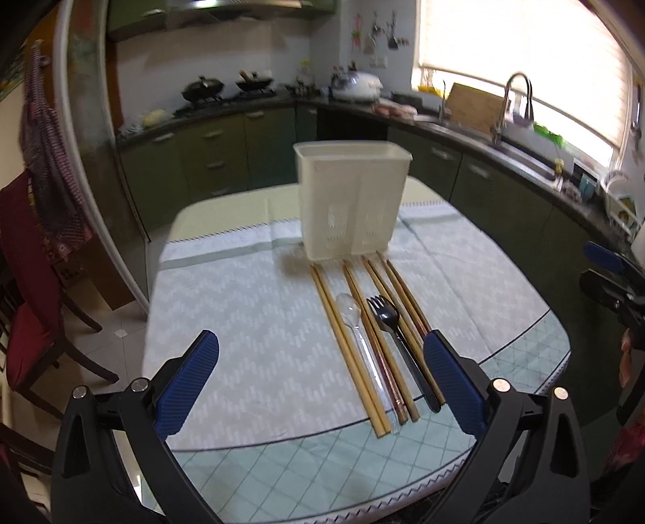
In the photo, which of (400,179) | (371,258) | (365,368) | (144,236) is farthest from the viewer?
(144,236)

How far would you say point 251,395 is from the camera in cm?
22.2

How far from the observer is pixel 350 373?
0.244 metres

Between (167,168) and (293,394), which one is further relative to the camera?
(167,168)

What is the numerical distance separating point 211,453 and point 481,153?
41.42 inches

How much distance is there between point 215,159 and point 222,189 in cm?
24.8

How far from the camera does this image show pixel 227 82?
5.082ft

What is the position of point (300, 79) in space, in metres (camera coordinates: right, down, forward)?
(-0.185, -1.736, 1.847)

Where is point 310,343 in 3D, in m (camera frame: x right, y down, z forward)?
(-0.011, 0.089, 0.270)

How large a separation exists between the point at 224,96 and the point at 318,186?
204.2cm

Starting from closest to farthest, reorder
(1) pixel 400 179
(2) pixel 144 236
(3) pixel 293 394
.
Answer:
1. (3) pixel 293 394
2. (1) pixel 400 179
3. (2) pixel 144 236

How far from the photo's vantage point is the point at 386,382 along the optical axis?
23.3 cm

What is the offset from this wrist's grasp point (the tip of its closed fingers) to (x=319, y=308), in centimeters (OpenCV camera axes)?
(-0.1, 2.0, 17.5)

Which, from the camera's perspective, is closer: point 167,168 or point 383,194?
point 383,194

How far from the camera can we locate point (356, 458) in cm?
17.6

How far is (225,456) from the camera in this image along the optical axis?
0.557 feet

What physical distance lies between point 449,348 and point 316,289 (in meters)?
0.250

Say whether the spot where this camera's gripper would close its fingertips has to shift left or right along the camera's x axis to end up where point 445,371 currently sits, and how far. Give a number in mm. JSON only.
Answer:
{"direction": "right", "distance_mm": 50}

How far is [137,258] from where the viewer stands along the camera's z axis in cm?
116.3

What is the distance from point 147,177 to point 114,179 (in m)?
0.280

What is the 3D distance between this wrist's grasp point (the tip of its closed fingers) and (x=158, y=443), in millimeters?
99

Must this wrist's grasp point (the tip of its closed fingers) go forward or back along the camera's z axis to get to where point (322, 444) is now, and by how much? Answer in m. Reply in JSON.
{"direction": "forward", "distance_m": 0.057}

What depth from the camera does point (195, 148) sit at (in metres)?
1.353

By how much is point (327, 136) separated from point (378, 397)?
5.029 feet

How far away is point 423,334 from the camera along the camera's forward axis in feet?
0.897

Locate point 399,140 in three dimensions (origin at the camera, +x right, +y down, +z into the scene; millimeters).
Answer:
(365, -570, 1003)

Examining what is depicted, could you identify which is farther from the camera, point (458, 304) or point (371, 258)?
point (371, 258)
